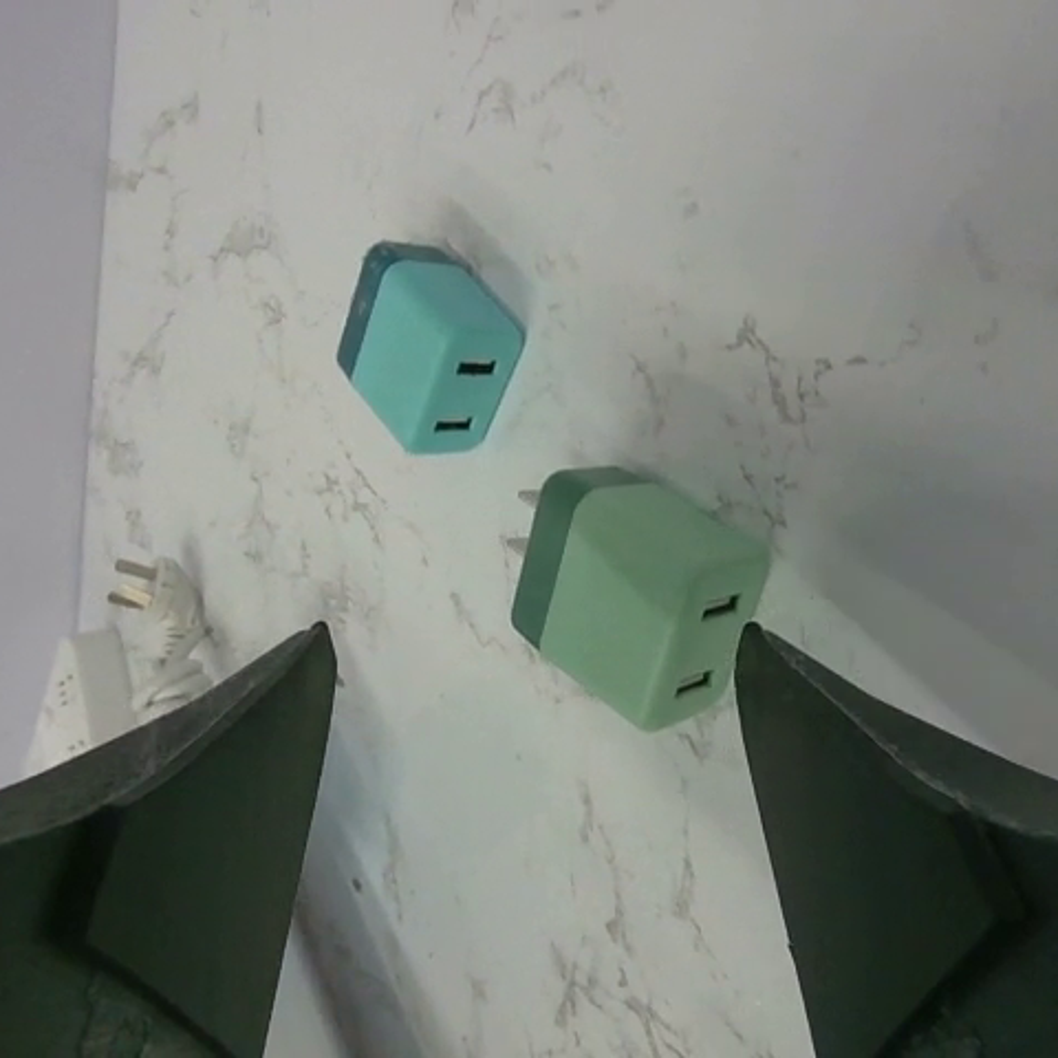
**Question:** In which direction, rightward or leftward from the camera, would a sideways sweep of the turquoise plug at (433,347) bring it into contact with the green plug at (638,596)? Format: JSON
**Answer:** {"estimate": "rightward"}

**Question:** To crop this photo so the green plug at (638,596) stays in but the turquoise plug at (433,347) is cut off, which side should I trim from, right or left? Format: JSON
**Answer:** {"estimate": "left"}

